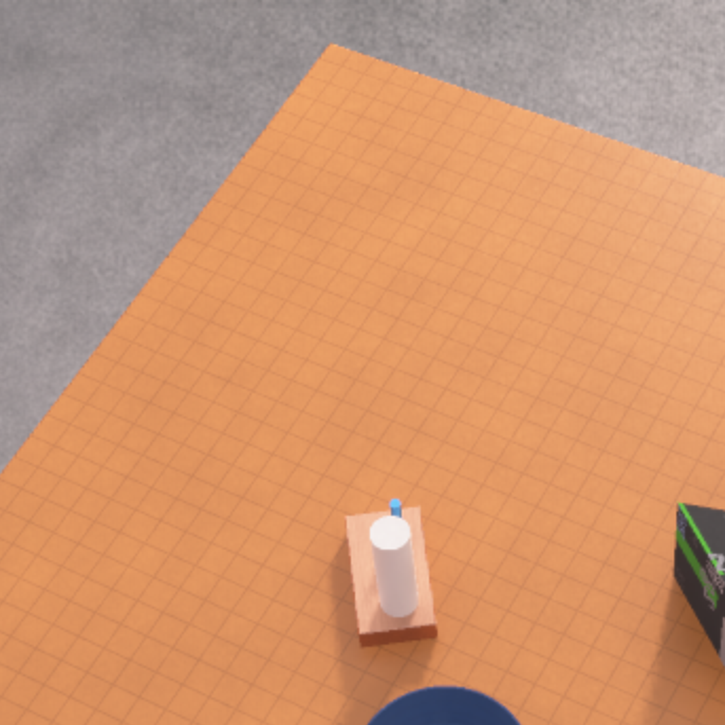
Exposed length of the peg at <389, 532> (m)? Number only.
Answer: 0.055
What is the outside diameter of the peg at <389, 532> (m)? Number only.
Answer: 0.018
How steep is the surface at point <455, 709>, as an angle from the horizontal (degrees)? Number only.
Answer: 60
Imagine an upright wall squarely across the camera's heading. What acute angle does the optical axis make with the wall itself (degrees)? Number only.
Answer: 38
